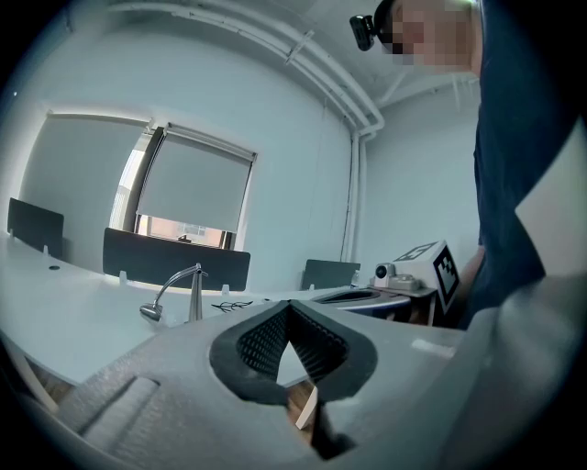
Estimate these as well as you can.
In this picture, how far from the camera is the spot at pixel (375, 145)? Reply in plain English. Relative to the camera, the spot at pixel (375, 145) sits at a depth of 1580 mm.
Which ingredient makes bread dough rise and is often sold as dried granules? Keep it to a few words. Yeast
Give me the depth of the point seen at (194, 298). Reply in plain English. The distance between the lens and the point seen at (194, 298) is 317 mm.
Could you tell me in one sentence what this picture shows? A fisheye view past a gripper's dark, ridged fingers shows a pale room with white desks, dark divider panels, a window with its blind mostly down, and someone in dark clothing standing on the right.
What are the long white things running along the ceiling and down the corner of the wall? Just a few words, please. White pipes
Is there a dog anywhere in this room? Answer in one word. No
